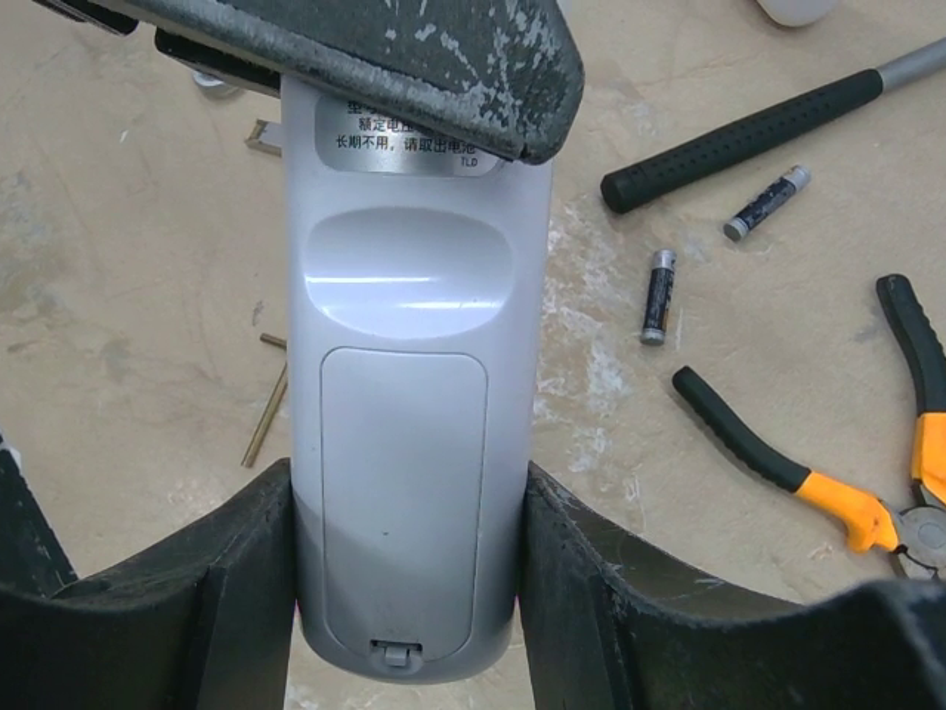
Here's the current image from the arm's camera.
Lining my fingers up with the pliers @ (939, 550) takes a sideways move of 7 inches right.
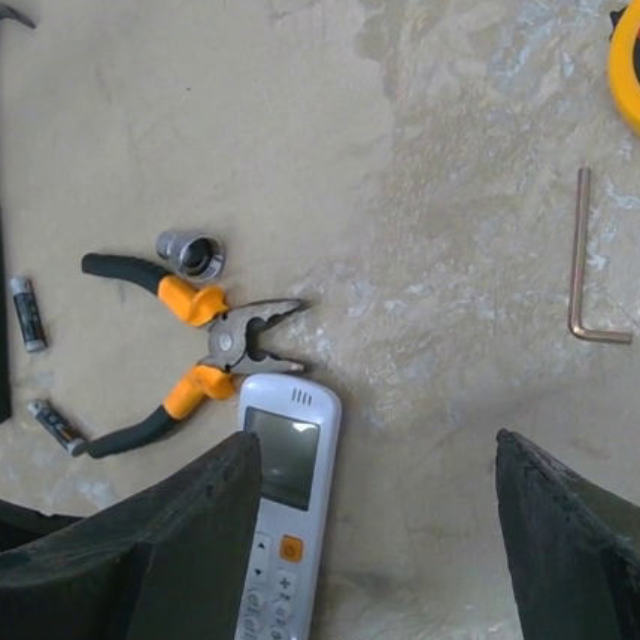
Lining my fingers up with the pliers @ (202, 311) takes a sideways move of 3 inches left.
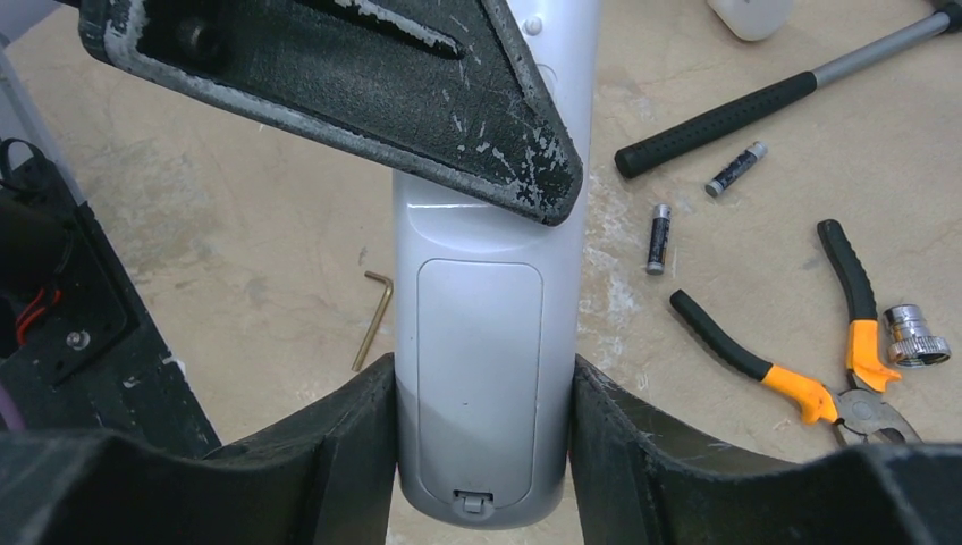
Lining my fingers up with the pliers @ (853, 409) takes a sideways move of 7 inches right.
